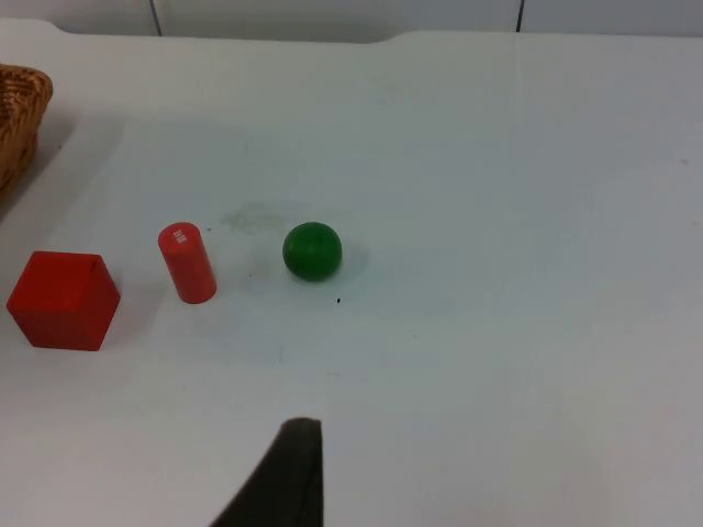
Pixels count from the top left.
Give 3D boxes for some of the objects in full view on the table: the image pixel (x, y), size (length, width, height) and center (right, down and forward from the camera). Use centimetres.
1. red cube: [58, 300]; [5.0, 4.9, 4.9]; [-19.8, 2.9, 47.2] cm
2. red cylinder: [181, 246]; [2.8, 2.3, 6.2]; [-11.6, 0.3, 48.3] cm
3. green ball: [312, 250]; [4.2, 3.0, 3.7]; [-2.8, -0.4, 50.1] cm

